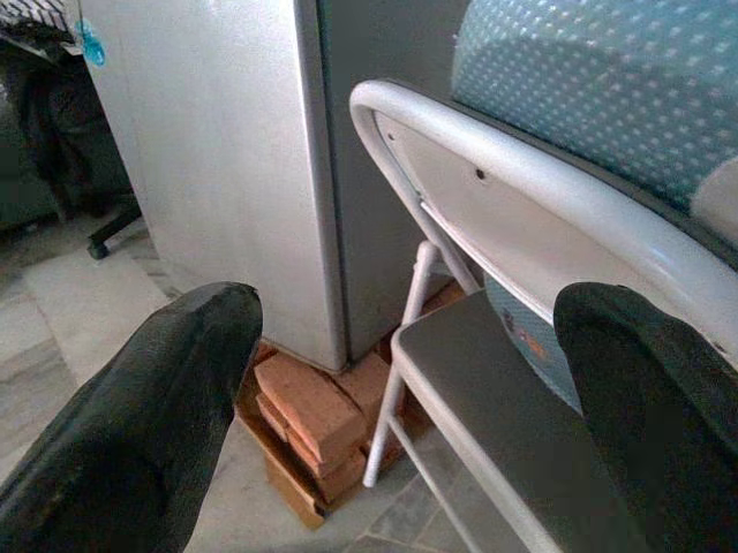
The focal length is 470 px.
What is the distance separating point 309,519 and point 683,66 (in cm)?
80.0

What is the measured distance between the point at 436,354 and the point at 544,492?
0.18 meters

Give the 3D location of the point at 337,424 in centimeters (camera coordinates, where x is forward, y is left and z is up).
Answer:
(71.2, 4.9, -23.6)

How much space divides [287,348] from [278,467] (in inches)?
8.03

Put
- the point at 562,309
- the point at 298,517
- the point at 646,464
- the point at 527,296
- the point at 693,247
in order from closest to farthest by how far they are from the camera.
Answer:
the point at 646,464
the point at 562,309
the point at 693,247
the point at 527,296
the point at 298,517

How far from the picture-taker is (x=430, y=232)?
0.54 m

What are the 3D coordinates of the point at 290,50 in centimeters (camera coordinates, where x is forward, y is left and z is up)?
(46.4, 7.9, 22.1)

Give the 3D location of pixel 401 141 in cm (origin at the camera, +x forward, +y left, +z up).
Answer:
(37.5, -2.6, 10.5)

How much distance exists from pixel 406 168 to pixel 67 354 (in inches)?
40.38

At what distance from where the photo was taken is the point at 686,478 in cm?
6.3

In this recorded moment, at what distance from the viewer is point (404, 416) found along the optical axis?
30.44 inches

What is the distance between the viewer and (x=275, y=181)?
0.58m

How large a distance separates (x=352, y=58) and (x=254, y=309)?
1.564 feet

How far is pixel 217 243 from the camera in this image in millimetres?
748

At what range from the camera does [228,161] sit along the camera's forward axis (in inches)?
24.27

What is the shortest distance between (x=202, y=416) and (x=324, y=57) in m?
0.48

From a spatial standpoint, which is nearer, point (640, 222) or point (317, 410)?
point (640, 222)

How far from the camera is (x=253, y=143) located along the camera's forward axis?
57.0cm

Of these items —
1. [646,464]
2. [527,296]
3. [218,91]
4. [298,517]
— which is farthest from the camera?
[298,517]

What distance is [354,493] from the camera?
2.621ft

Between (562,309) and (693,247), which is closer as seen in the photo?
(562,309)

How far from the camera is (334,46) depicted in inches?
19.09

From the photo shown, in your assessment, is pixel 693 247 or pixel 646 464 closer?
pixel 646 464
